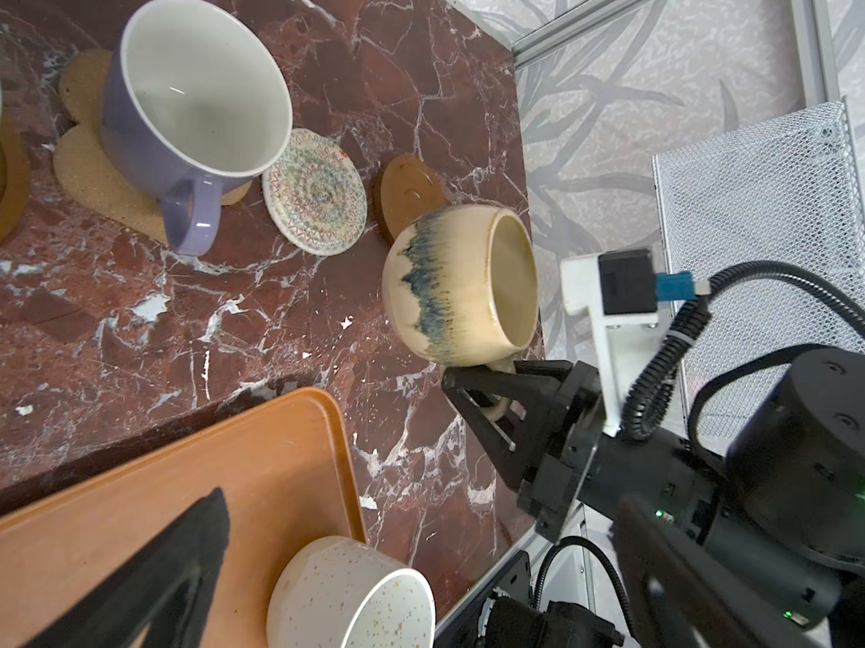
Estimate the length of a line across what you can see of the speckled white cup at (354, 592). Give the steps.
Actual size ≈ 11.2 cm
Edges: (273, 592), (431, 592)
Apparent size = 431 − 273 = 158 px
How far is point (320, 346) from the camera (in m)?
0.354
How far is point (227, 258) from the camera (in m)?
0.302
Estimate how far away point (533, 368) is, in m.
0.265
